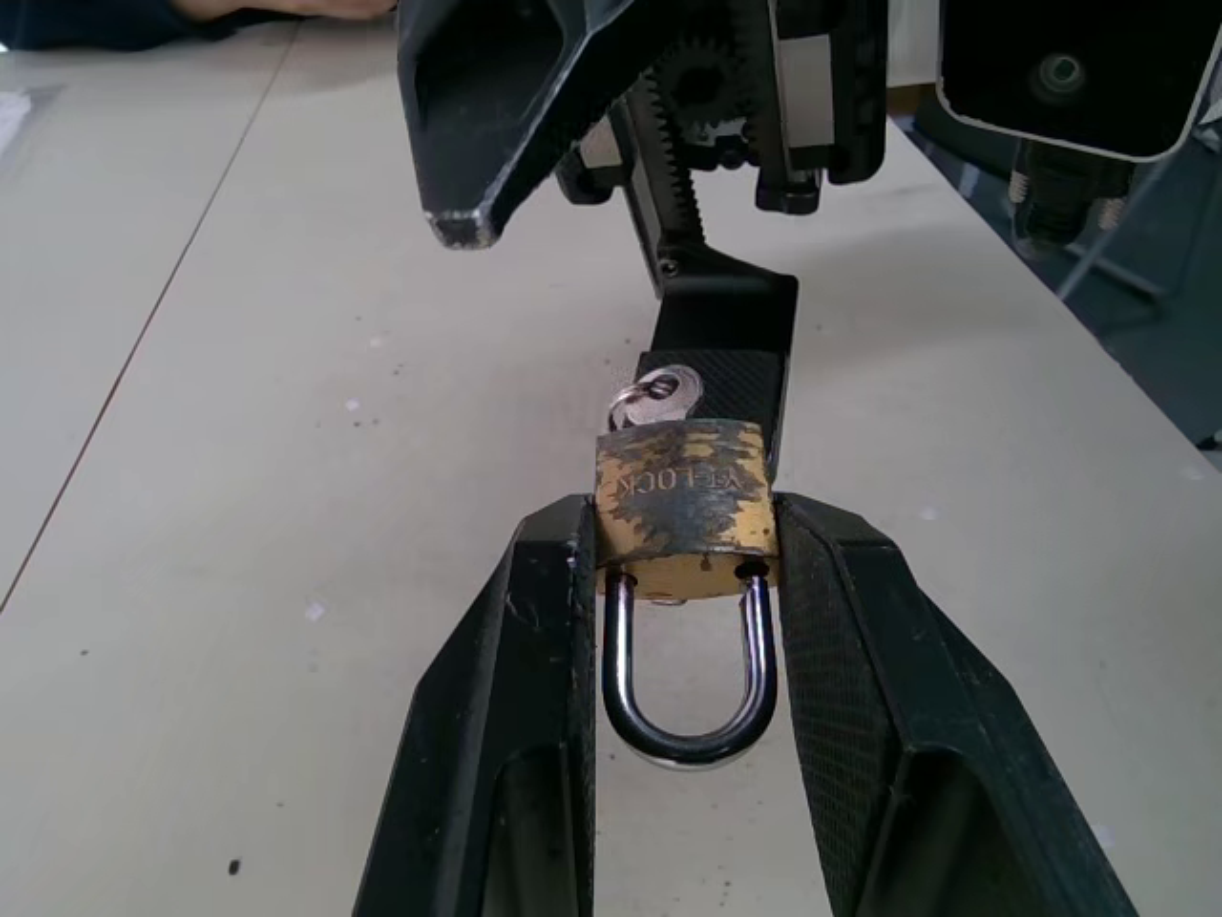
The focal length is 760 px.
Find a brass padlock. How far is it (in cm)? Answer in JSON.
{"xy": [680, 491], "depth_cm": 9.4}
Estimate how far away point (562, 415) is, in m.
0.262
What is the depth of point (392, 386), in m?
0.279
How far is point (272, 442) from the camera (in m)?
0.262
